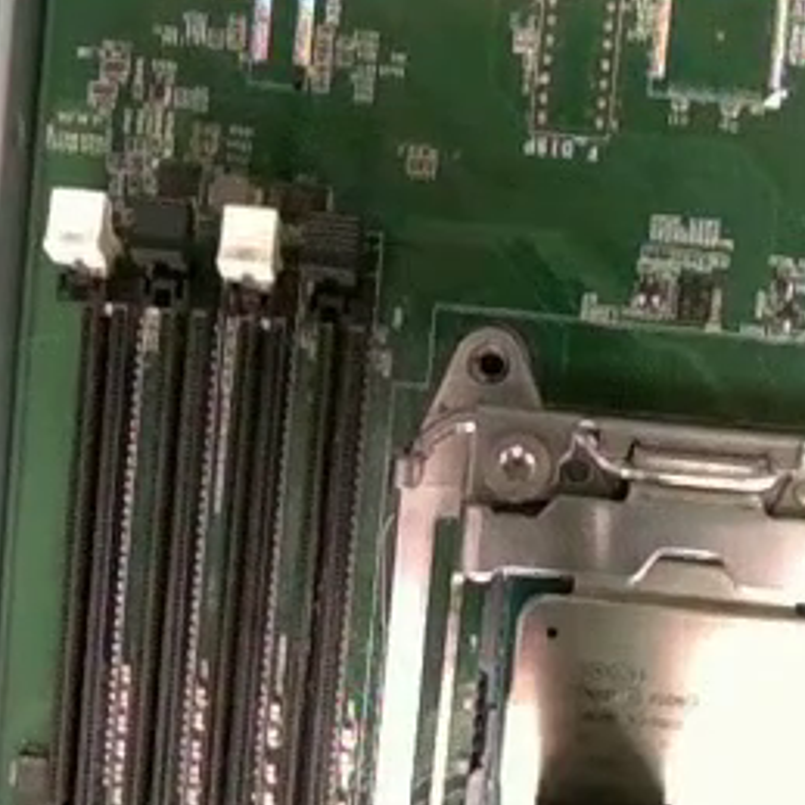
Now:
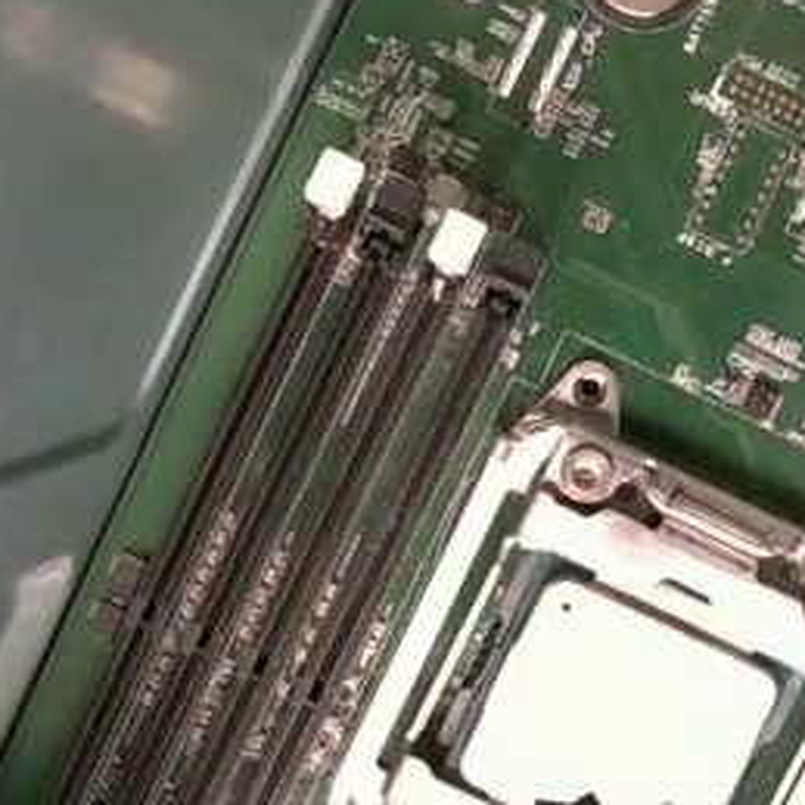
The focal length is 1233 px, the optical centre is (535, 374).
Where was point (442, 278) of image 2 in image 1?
[256, 294]
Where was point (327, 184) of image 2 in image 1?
[71, 232]
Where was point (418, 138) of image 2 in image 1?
[180, 146]
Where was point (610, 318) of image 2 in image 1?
[483, 272]
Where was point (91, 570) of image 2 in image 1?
out of view
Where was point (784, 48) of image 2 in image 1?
out of view
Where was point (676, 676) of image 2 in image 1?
[713, 667]
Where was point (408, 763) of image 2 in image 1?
out of view
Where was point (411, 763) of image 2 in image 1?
out of view
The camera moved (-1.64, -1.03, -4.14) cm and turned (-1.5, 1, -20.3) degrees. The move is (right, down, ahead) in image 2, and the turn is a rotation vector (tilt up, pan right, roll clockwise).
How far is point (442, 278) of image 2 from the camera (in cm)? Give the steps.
In image 1: (256, 294)
Lens distortion: small
Without the rotation = (256, 294) rotated by (1.5, -1, 20.3) degrees = (284, 165)
Disparity in x = 284 - 442 = -158 px
Pixels from centre = 284 - 535 = -251 px
Depth = (focal length × move right - pixels from centre × move ahead) / disparity = (1233 × (-1.64) - (-251) × (-4.14)) / (-158) = (-2022.12 - 1039.14) / (-158) = -3061.26 / (-158) = 19.4 cm
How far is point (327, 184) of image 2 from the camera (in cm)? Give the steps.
In image 1: (71, 232)
Lens distortion: small
Without the rotation = (71, 232) rotated by (1.5, -1, 20.3) degrees = (129, 41)
Disparity in x = 129 - 327 = -198 px
Pixels from centre = 129 - 535 = -406 px
Depth = (focal length × move right - pixels from centre × move ahead) / disparity = (1233 × (-1.64) - (-406) × (-4.14)) / (-198) = (-2022.12 - 1680.84) / (-198) = -3702.96 / (-198) = 18.7 cm
